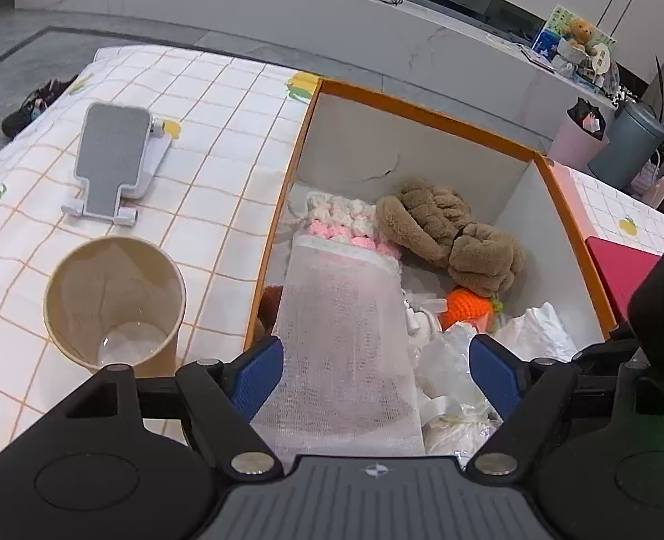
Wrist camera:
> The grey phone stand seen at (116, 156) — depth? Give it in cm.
About 29.7 cm
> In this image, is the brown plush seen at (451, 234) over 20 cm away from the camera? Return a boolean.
True
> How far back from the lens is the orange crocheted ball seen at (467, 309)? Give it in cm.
About 29.5 cm
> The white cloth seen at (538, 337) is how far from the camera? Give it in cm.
About 25.4 cm
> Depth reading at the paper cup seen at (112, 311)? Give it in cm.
About 23.2 cm
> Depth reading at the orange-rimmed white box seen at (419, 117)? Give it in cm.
About 32.7 cm
